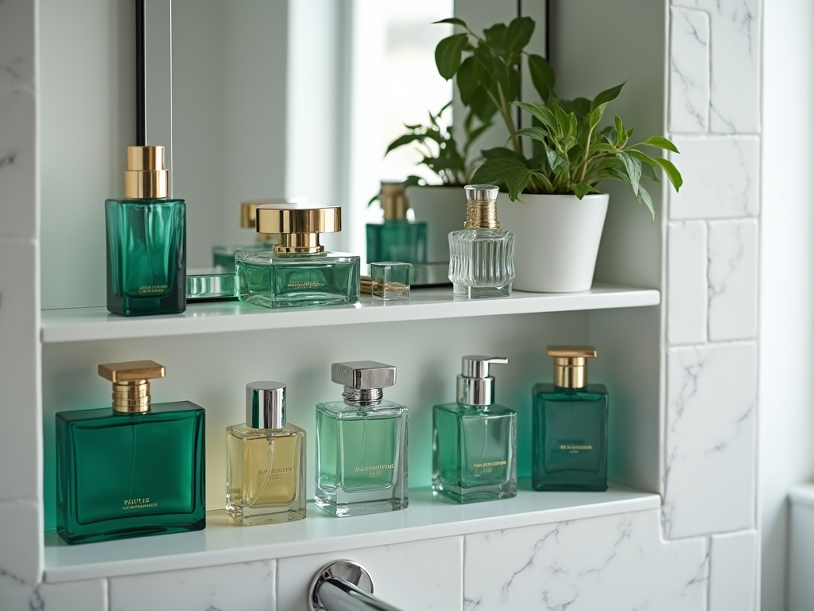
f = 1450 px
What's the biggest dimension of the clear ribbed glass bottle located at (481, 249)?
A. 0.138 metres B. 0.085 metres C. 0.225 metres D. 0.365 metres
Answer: B.
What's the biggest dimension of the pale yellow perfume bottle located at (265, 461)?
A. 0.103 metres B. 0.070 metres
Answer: A.
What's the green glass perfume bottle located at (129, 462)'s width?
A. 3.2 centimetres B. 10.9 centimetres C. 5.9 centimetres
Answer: B.
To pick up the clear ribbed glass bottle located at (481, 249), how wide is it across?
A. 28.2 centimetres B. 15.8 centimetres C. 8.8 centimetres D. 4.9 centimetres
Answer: D.
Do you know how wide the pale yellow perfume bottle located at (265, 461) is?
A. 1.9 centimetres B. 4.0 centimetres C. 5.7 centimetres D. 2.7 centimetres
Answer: C.
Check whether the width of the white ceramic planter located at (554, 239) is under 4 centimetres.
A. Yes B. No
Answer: B.
